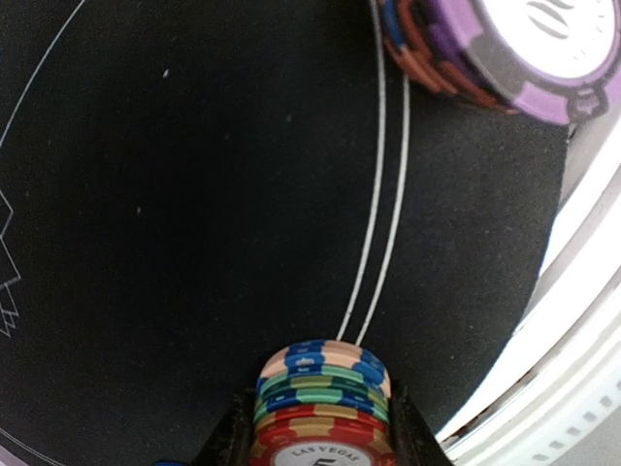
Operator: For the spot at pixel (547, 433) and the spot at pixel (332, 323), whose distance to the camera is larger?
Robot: The spot at pixel (547, 433)
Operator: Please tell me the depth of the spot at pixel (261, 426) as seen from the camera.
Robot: 7.2 centimeters
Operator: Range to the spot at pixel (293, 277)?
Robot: 7.9 centimeters
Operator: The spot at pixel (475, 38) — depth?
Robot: 3.3 centimeters
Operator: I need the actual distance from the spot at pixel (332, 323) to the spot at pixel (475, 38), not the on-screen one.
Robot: 7.2 centimeters
